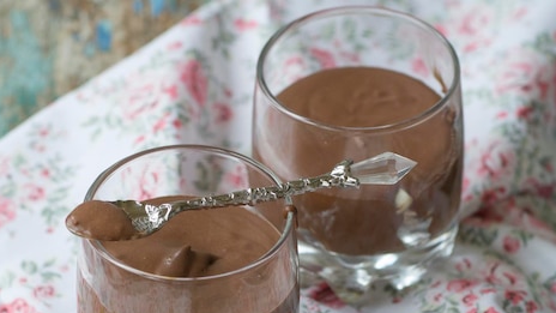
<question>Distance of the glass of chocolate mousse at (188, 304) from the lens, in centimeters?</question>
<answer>It's about 57.1 cm away.</answer>
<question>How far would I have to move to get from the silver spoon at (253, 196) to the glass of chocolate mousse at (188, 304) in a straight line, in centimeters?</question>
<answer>roughly 5.2 cm</answer>
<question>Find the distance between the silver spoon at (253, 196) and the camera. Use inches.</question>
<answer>I'd estimate 23.6 in.</answer>
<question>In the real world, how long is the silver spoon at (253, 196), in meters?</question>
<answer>My estimate is 0.123 m.</answer>
